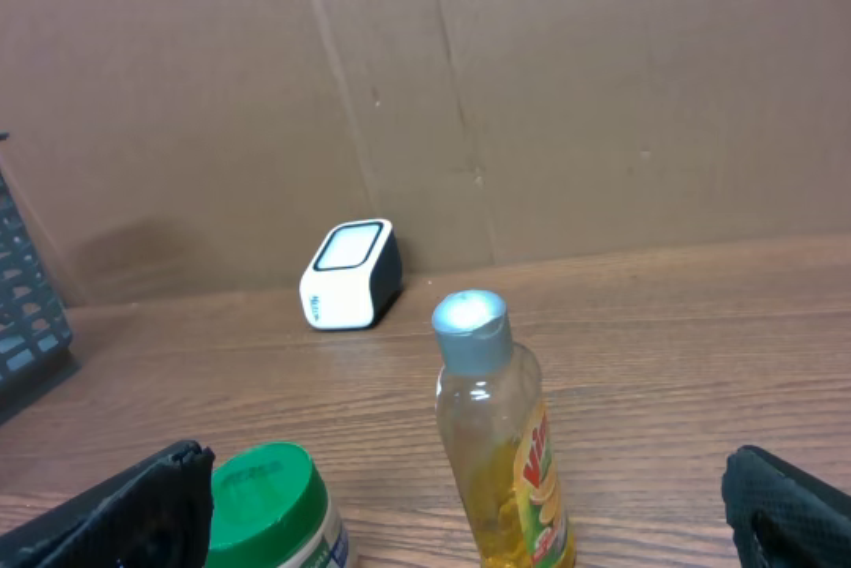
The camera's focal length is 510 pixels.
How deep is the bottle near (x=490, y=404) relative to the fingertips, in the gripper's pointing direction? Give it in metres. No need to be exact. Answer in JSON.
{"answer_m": 0.10}
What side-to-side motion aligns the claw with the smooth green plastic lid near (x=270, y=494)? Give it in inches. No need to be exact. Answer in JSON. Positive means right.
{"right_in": -4}
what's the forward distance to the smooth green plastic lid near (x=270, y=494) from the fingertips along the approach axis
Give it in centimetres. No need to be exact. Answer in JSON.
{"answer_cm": 11}
